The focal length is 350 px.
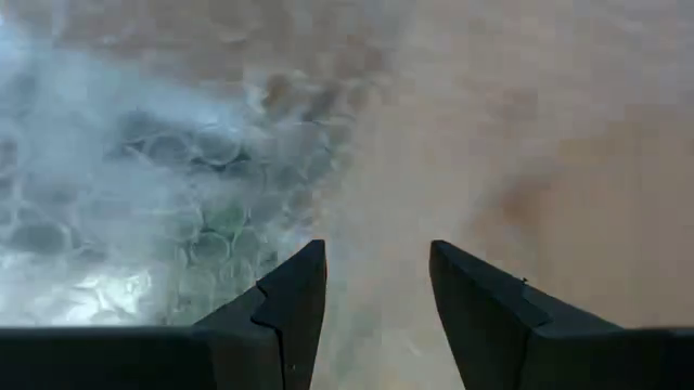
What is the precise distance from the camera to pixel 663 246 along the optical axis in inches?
4.86

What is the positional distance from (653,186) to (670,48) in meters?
0.06

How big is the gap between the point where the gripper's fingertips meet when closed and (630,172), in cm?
11.0

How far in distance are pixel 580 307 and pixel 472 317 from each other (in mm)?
97

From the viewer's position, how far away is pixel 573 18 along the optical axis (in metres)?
0.18

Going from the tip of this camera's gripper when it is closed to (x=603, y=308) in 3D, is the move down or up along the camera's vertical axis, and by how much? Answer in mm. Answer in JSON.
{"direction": "down", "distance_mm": 24}

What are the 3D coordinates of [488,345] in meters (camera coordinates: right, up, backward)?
(0.028, -0.030, -0.071)

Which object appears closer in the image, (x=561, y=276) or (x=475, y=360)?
(x=475, y=360)

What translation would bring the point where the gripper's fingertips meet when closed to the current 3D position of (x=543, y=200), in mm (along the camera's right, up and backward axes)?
(85, 18, -62)

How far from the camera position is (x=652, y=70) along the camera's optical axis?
0.14 m

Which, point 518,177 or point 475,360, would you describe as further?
point 518,177

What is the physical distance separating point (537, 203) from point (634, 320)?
6.5 cm

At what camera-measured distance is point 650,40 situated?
0.469ft

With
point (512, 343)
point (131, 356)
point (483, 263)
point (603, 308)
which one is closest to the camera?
point (131, 356)

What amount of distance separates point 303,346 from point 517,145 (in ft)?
0.56

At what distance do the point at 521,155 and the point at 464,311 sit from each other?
13.7cm

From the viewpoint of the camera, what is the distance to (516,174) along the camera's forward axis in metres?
0.19

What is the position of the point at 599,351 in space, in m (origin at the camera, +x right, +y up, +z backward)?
(0.032, -0.020, -0.044)

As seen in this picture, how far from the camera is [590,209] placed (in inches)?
5.90

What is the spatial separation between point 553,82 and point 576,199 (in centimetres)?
6.6

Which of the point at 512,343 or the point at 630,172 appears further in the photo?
the point at 630,172

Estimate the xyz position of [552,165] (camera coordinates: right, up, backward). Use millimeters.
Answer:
(100, 16, -172)

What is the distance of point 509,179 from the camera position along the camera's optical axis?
7.68 inches

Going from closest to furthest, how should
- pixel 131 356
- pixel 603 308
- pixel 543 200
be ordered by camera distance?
pixel 131 356 → pixel 603 308 → pixel 543 200

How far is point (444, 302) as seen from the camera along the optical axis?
9.4cm

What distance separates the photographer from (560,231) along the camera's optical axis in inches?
6.31

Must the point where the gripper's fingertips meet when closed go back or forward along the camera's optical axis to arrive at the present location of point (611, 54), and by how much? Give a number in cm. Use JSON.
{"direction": "forward", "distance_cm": 4.7}
